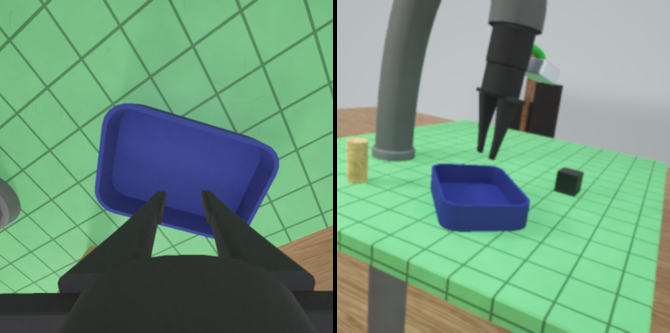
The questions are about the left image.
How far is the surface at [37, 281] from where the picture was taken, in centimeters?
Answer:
about 32 centimeters
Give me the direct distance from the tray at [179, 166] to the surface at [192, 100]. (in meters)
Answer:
about 0.08 meters
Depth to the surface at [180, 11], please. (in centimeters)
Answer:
about 16 centimeters
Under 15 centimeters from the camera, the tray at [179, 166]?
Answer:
no
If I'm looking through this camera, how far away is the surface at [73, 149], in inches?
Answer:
about 9 inches
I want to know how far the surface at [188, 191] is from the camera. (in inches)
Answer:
about 9 inches
